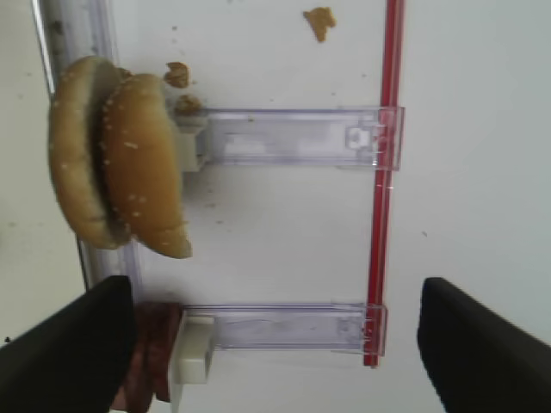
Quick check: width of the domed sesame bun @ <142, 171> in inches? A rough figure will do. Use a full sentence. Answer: The domed sesame bun @ <142, 171> measures 1 inch across.
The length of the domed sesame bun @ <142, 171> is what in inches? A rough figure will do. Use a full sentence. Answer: Physically, the domed sesame bun @ <142, 171> is about 3 inches in length.
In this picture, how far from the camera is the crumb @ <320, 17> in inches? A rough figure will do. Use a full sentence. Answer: The estimated depth of the crumb @ <320, 17> from the camera is 9 inches.
